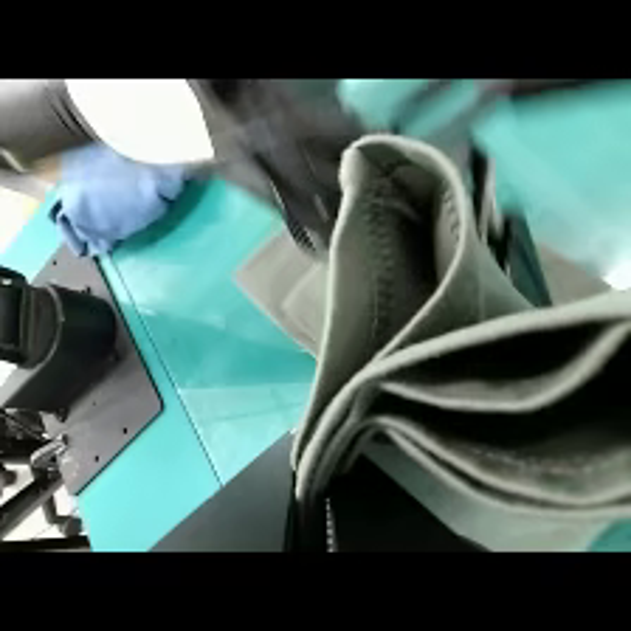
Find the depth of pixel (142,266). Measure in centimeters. About 70.5 cm.
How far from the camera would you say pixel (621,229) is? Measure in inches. 16.6 in from the camera.
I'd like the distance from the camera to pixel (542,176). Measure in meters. Its depth is about 0.458 m.
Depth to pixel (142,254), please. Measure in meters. I'd say 0.708 m.
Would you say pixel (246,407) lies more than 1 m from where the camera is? No
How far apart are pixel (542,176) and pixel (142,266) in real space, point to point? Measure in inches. They're about 16.4 in apart.
